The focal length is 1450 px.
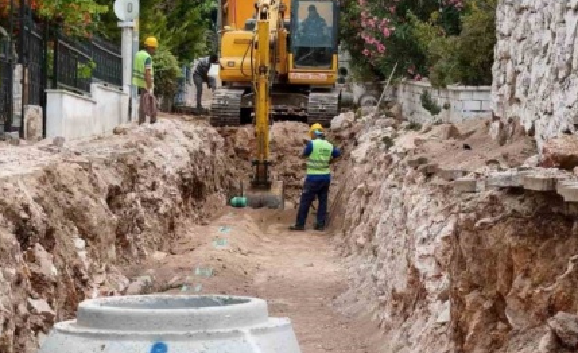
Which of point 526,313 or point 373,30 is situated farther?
point 373,30

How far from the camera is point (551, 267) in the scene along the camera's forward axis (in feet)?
32.4

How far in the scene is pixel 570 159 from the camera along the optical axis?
10.7 metres

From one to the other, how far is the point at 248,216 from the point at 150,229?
5873mm

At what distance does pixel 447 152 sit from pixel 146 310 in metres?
11.1

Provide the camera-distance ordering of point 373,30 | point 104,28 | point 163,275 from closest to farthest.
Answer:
point 163,275
point 373,30
point 104,28

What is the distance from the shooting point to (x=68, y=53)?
2343 cm

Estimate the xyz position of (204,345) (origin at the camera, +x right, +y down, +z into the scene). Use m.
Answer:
(-0.33, 0.66, 5.69)

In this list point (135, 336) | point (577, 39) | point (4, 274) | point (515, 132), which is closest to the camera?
point (135, 336)

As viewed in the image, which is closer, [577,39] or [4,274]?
[4,274]

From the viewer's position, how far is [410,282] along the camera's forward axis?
14.2 m

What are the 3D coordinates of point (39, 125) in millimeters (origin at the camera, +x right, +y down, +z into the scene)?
(-3466, -702, 20283)

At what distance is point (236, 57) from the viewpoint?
2901 cm

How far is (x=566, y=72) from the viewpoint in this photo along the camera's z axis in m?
12.8

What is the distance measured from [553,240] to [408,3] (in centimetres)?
1996

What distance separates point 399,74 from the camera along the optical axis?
97.1 ft

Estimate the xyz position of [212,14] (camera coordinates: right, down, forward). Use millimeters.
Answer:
(-2443, -5170, 46348)

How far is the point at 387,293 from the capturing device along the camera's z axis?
51.8 feet

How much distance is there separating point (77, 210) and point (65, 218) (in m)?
0.66

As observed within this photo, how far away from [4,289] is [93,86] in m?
14.8

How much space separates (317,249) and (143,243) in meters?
4.66

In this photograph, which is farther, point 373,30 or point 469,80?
point 373,30

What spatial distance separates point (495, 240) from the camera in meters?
10.3
